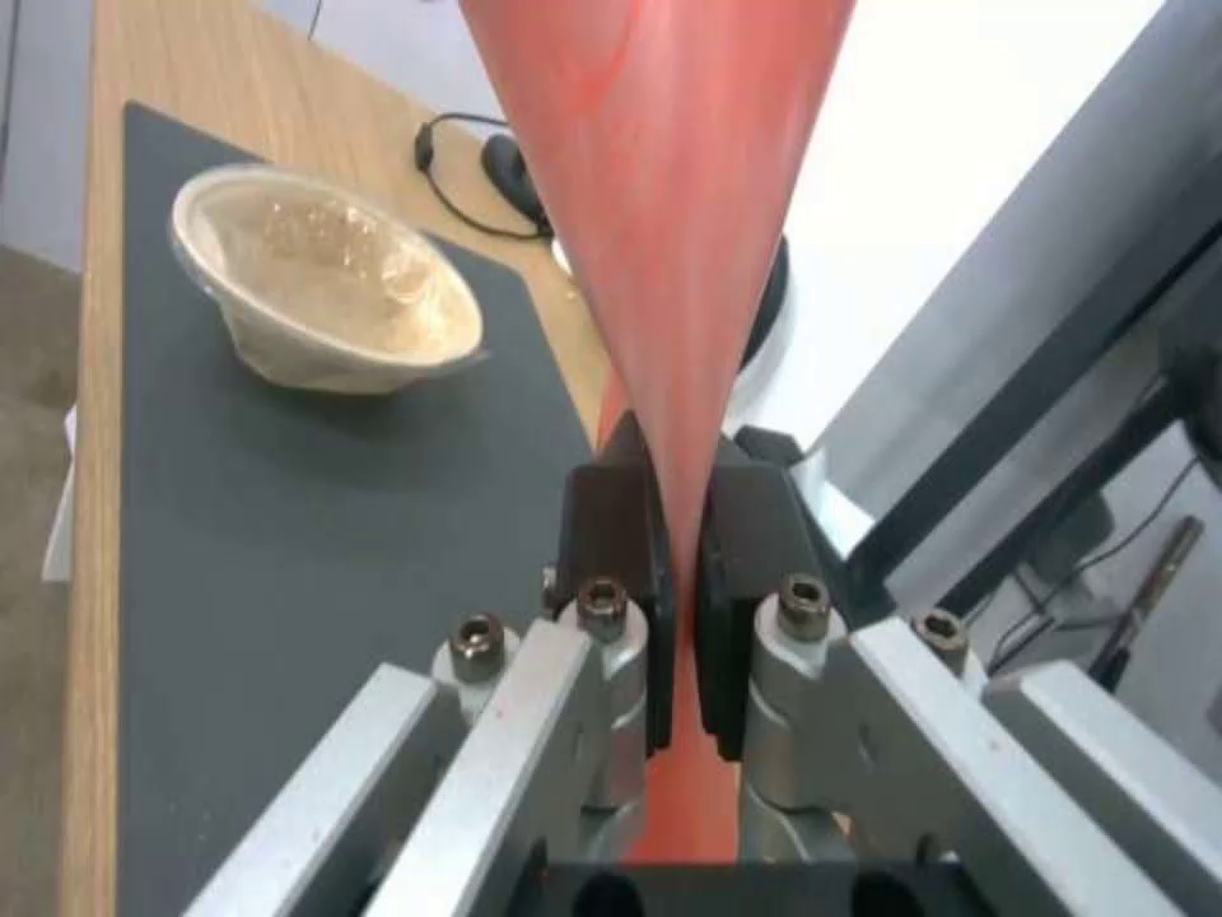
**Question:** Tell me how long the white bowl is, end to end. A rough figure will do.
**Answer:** Looks like 206 mm.

